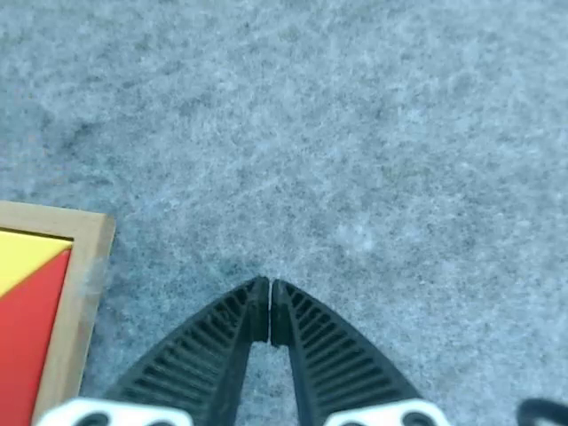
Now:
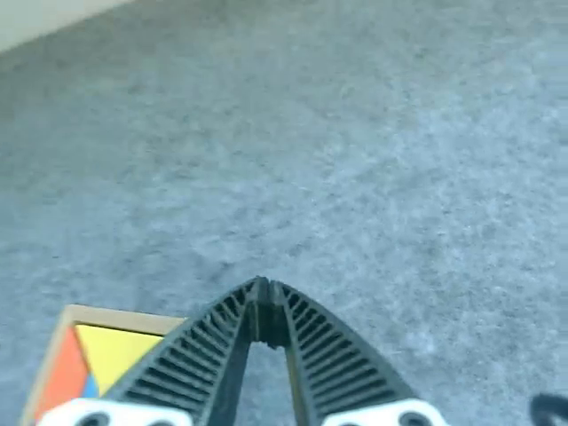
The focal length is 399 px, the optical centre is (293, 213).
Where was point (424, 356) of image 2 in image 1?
[358, 254]
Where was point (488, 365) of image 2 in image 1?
[437, 265]
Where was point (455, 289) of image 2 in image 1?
[406, 166]
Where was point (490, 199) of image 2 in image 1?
[469, 39]
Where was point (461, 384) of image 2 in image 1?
[399, 290]
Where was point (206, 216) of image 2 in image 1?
[56, 53]
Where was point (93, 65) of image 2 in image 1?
out of view
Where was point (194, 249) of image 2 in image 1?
[39, 102]
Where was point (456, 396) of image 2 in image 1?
[392, 304]
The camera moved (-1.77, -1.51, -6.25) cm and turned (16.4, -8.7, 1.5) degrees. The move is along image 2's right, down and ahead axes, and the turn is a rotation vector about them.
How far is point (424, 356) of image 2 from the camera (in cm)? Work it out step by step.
Match in image 1: (358, 254)
Lens distortion: small
With the camera's turn undone = (358, 254) rotated by (-16.4, 8.7, -1.5) degrees = (433, 378)
Shift in y = 378 - 356 = 22 px
Pixels from centre = 378 - 213 = 165 px
Depth = (focal length × move down - pixels from centre × move ahead) / shift = (399 × (-1.51) - 165 × (-6.25)) / 22 = (-602.49 - (-1031.25)) / 22 = 428.76 / 22 = 19.5 cm
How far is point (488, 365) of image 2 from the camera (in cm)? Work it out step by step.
Match in image 1: (437, 265)
Lens distortion: small
With the camera's turn undone = (437, 265) rotated by (-16.4, 8.7, -1.5) degrees = (530, 393)
Shift in x = 530 - 488 = 42 px
Pixels from centre = 530 - 293 = 237 px
Depth = (focal length × move right - pixels from centre × move ahead) / shift = (399 × (-1.77) - 237 × (-6.25)) / 42 = (-706.23 - (-1481.25)) / 42 = 775.02 / 42 = 18.5 cm
